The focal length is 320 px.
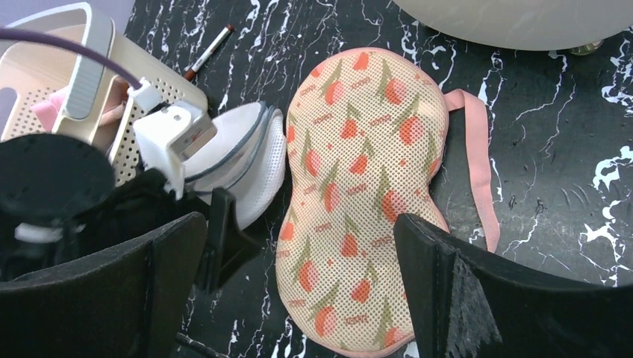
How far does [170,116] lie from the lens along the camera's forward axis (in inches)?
10.13

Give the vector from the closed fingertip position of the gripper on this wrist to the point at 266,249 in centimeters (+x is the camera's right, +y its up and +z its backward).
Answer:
(-5.5, -6.7, -25.5)

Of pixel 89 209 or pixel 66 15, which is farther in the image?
pixel 66 15

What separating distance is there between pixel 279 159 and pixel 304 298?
157 millimetres

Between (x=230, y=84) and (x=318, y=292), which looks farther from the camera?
(x=230, y=84)

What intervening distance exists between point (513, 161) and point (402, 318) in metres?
0.177

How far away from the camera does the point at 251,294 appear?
1.306 ft

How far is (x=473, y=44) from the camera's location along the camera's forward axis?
345 mm

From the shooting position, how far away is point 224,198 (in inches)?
10.54

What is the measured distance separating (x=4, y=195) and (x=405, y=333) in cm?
27.9

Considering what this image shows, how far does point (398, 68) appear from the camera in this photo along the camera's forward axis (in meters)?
0.331

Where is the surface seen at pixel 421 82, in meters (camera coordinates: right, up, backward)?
(0.104, 0.099, -0.320)

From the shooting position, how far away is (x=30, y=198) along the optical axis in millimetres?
165

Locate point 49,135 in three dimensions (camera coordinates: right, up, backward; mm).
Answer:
(-155, 27, -185)

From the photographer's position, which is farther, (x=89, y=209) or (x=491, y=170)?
(x=491, y=170)

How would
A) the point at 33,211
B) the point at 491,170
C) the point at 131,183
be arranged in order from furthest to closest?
the point at 491,170, the point at 131,183, the point at 33,211

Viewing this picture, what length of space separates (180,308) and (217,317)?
329mm

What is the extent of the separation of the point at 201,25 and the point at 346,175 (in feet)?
1.521

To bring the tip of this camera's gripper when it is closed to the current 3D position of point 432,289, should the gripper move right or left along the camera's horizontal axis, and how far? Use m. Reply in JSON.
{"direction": "right", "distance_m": 0.046}

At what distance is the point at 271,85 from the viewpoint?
471 mm

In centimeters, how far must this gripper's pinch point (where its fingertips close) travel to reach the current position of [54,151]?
15.0

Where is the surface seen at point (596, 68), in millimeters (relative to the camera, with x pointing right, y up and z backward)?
(251, 102, -287)

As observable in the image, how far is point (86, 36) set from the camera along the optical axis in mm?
347

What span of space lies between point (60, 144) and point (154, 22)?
61.8 cm

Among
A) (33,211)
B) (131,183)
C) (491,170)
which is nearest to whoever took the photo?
(33,211)

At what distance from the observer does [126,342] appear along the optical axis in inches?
3.33

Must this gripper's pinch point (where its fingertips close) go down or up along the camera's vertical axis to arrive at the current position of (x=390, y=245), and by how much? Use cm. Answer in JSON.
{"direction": "down", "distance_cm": 4.0}
